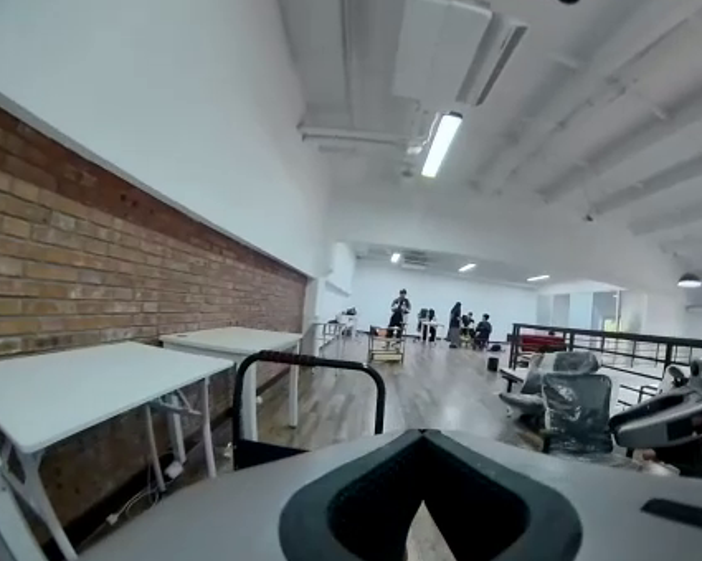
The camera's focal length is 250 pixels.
How far is pixel (367, 259) from where the picture was taken? Answer in centimeters. A rough figure will do. -> 538 cm
Which is nearer in depth, pixel (573, 319) or pixel (263, 306)? -> pixel (263, 306)
Which is the more faraway one, pixel (331, 386) or pixel (514, 426)? -> pixel (331, 386)
